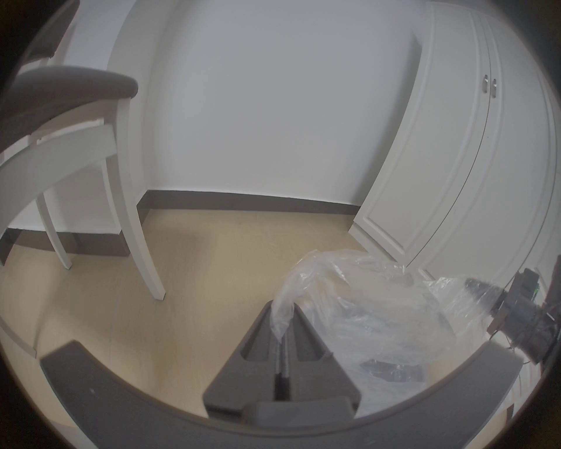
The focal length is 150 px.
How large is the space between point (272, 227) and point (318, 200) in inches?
15.07

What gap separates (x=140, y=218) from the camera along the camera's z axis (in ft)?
1.492

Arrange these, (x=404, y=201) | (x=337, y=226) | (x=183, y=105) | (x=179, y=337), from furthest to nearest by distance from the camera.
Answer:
(x=337, y=226), (x=404, y=201), (x=183, y=105), (x=179, y=337)

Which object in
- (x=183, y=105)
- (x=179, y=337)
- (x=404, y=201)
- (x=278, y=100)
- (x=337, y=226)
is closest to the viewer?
(x=179, y=337)

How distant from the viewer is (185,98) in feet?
1.221

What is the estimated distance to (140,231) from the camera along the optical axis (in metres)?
0.207

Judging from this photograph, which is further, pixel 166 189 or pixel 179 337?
pixel 166 189

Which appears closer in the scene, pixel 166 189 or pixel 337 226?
pixel 166 189

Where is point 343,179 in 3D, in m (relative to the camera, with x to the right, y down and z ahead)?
(0.405, -0.295, 0.901)

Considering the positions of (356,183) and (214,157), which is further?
(356,183)

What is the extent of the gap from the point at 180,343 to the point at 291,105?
33.68 inches

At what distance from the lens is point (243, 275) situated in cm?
45.4

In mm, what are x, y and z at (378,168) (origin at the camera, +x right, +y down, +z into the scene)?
(725, -416, 959)

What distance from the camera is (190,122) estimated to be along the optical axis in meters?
0.434

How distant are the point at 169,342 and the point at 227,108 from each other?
72.5cm

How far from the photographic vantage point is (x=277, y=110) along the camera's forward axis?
1.721 feet

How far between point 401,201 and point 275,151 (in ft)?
2.099

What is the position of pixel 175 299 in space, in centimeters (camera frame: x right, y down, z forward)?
(-27.0, 19.1, 31.9)

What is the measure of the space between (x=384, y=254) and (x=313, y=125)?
73.1 centimetres

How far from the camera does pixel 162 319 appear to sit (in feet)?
0.870

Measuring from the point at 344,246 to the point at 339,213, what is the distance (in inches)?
15.77

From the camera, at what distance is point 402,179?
58.3cm

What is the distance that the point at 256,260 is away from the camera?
521mm
